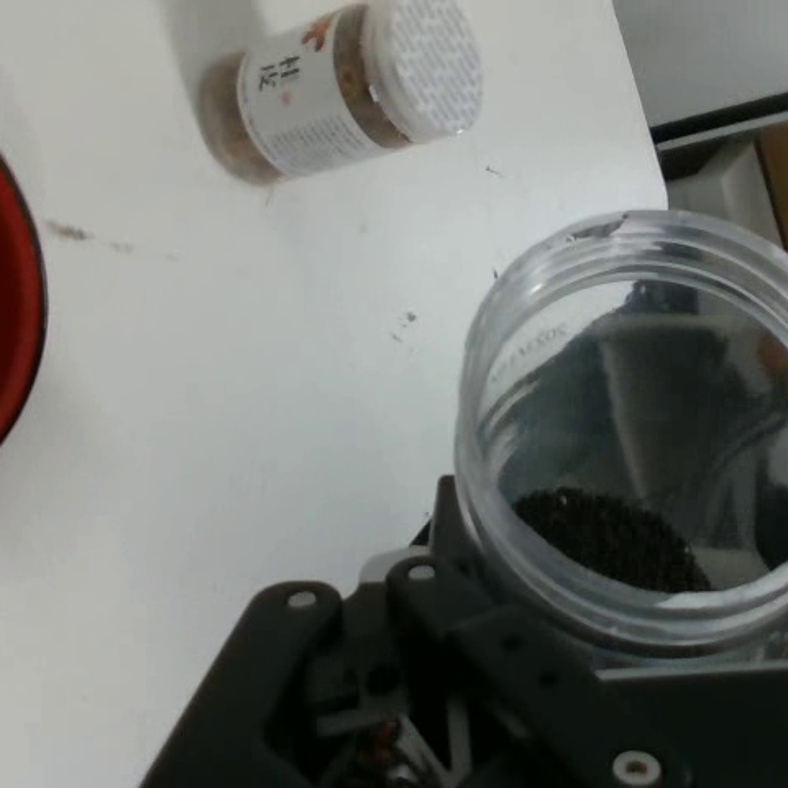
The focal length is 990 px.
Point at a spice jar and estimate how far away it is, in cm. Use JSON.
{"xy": [380, 77], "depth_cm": 40.4}
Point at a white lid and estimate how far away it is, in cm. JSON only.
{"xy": [422, 50], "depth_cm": 41.2}
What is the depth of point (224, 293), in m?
0.47
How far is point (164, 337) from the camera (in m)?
0.44
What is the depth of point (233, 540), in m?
0.46
